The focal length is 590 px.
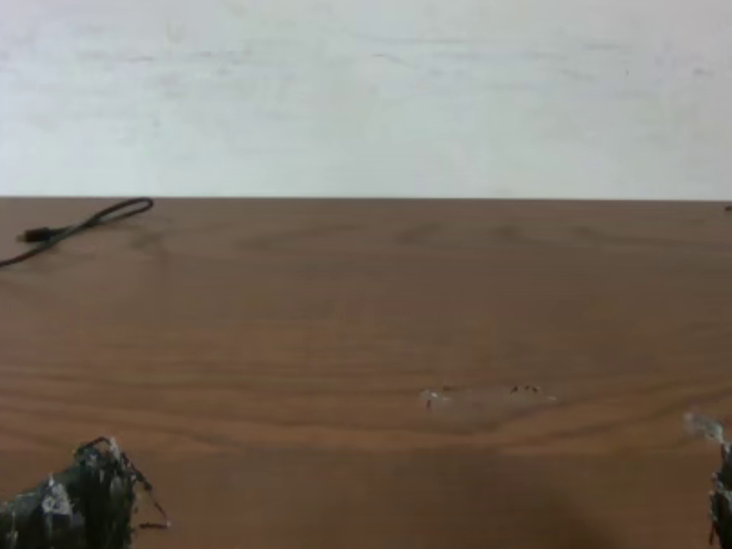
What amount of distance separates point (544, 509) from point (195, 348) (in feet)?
0.811

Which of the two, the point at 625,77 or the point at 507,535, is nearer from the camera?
the point at 507,535

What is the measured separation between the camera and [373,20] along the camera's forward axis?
52.8cm

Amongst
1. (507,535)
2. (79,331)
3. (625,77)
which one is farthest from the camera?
(625,77)

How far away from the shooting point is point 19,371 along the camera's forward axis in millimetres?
393

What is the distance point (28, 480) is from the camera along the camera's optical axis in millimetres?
314

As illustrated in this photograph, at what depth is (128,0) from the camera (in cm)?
53.9

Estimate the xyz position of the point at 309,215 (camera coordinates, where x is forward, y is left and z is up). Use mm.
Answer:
(585, 54, 57)

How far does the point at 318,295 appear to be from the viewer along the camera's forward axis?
45.9 cm

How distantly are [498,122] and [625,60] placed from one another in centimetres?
12.6

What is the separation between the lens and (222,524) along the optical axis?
28.5 cm

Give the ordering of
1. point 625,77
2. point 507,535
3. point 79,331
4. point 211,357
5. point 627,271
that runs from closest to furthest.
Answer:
point 507,535 → point 211,357 → point 79,331 → point 627,271 → point 625,77

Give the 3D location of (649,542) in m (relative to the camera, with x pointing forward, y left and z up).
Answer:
(0.263, -0.133, -0.126)

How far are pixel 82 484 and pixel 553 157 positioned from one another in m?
0.559

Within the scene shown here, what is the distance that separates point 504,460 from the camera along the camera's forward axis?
1.019 feet

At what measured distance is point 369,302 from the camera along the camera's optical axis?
44.9 centimetres

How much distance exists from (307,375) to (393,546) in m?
0.134

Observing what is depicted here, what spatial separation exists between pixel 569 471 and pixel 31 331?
0.372m

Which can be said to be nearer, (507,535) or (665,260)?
(507,535)

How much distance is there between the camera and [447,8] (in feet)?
1.699

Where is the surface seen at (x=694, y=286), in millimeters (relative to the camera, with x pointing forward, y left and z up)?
(451, -263, -9)

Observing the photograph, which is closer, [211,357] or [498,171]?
[211,357]

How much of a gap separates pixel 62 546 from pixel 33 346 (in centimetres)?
38.3
